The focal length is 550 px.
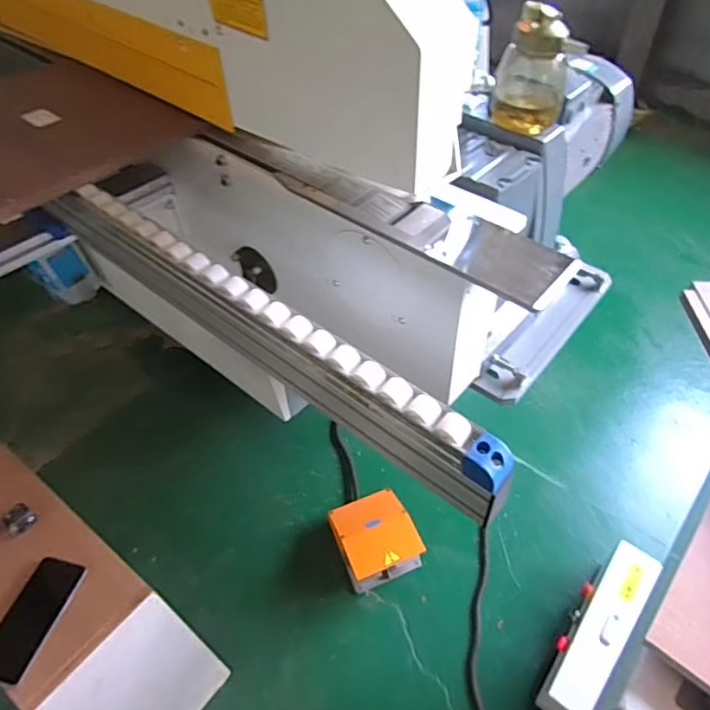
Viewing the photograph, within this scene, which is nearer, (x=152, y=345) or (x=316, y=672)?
(x=316, y=672)

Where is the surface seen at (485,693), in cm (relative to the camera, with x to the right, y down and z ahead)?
(28.3, 72.6, 118.1)

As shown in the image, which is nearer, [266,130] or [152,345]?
[266,130]

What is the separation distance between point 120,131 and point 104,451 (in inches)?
39.75

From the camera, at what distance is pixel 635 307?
6.018 feet

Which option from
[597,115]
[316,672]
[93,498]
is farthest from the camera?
[93,498]

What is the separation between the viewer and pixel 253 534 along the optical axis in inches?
58.25

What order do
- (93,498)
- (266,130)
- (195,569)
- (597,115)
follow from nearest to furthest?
(266,130)
(597,115)
(195,569)
(93,498)

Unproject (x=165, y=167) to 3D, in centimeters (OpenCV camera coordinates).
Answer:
(-37.5, -37.7, 114.5)

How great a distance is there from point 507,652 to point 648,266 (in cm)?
143.3

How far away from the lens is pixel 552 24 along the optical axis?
32.57 inches

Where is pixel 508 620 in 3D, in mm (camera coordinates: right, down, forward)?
(359, 615, 1268)

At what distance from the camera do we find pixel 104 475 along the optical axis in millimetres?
1711

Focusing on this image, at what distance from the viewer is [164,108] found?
3.576ft

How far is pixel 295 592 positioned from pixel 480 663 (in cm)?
45.6

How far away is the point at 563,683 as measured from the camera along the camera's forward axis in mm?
1072

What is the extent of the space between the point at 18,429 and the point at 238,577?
2.848ft

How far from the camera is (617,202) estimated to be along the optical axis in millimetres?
2040

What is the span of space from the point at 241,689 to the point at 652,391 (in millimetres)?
1357

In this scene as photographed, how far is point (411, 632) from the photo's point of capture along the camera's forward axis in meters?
1.276

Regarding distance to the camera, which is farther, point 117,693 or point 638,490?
point 638,490

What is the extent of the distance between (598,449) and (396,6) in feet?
4.273

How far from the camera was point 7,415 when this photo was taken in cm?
178.7
